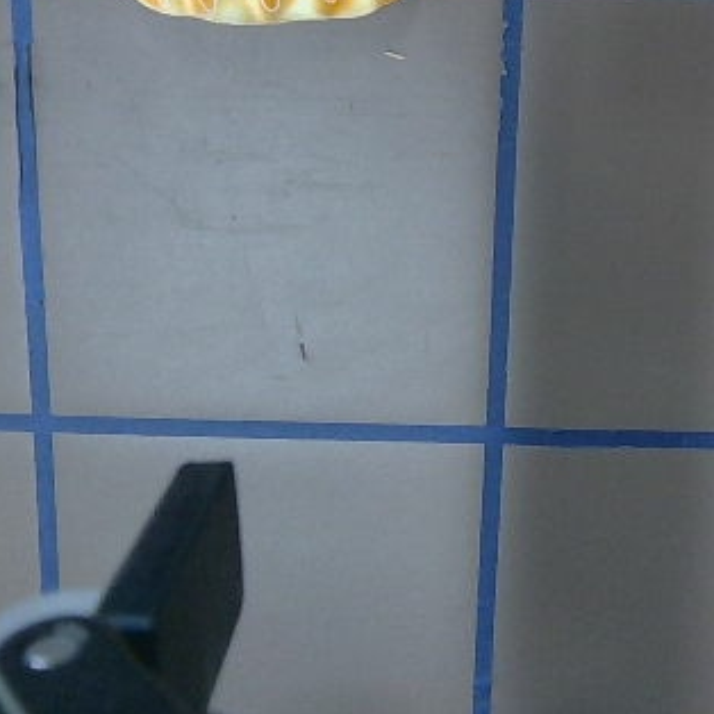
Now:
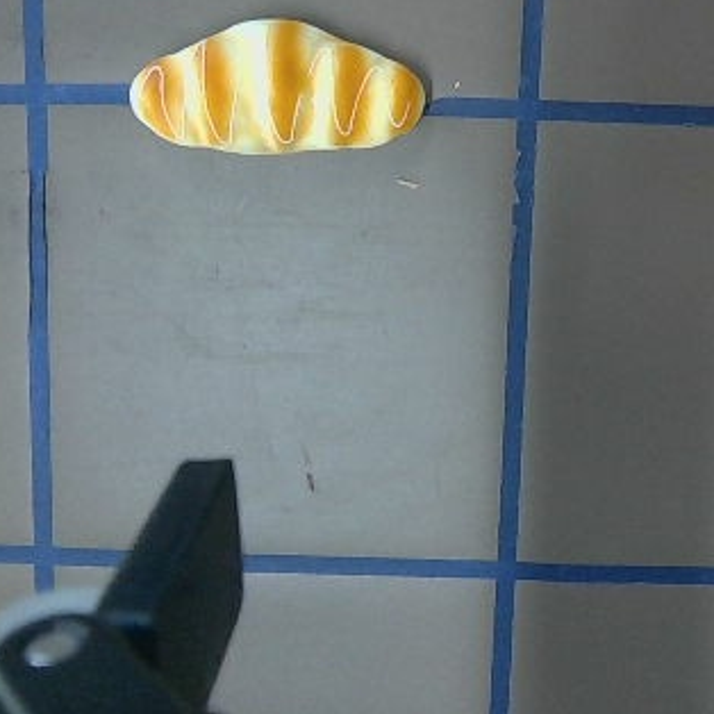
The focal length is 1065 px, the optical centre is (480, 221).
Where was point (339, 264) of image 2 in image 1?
[328, 137]
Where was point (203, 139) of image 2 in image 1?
[188, 8]
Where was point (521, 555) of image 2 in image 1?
[510, 421]
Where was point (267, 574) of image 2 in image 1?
[262, 439]
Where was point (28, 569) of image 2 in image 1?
[27, 438]
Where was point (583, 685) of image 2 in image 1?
[567, 545]
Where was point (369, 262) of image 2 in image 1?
[357, 135]
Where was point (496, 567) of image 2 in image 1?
[485, 432]
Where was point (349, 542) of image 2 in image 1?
[340, 410]
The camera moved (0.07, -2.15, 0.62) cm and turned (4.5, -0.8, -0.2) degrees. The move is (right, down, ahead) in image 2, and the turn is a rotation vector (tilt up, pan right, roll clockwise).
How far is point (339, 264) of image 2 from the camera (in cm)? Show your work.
Same point in image 1: (328, 137)
Lens distortion: small
Corrected for the turn = (328, 137) rotated by (-4.5, 0.8, 0.2) degrees = (344, 220)
Disparity in y = 220 - 264 = -44 px
Pixels from centre = 220 - 221 = -1 px
Depth = (focal length * move down - pixels from centre * move ahead) / disparity = (1065 * (-2.15) - (-1) * 0.62) / (-44) = (-2289.75 - (-0.62)) / (-44) = -2289.13 / (-44) = 52.0 cm
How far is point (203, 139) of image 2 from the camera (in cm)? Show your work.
Same point in image 1: (188, 8)
Lens distortion: small
Corrected for the turn = (188, 8) rotated by (-4.5, 0.8, 0.2) degrees = (208, 93)
Disparity in y = 93 - 139 = -46 px
Pixels from centre = 93 - 221 = -128 px
Depth = (focal length * move down - pixels from centre * move ahead) / disparity = (1065 * (-2.15) - (-128) * 0.62) / (-46) = (-2289.75 - (-79.36)) / (-46) = -2210.39 / (-46) = 48.1 cm
